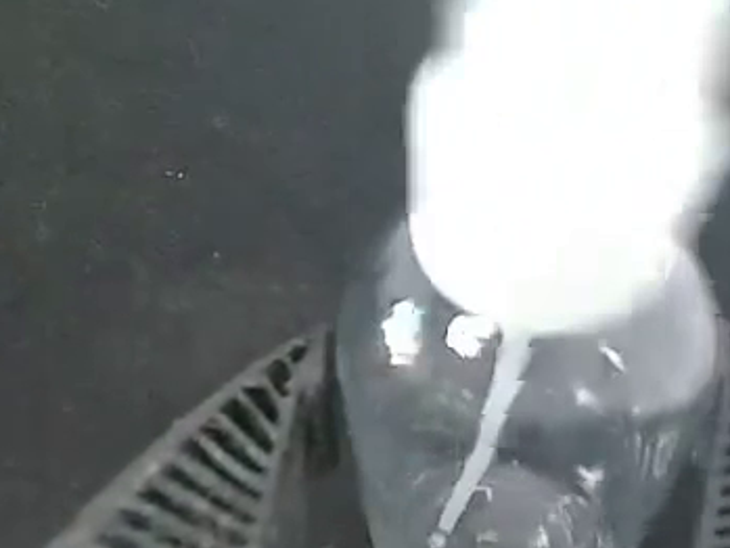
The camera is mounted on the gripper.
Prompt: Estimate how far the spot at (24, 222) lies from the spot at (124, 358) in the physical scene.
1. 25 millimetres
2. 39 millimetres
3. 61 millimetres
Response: 2. 39 millimetres

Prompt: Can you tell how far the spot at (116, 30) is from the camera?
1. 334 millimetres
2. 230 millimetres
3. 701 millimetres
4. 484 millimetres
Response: 2. 230 millimetres

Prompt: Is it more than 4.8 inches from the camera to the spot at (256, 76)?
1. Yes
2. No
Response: 1. Yes

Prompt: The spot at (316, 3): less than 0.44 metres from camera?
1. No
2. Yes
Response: 2. Yes

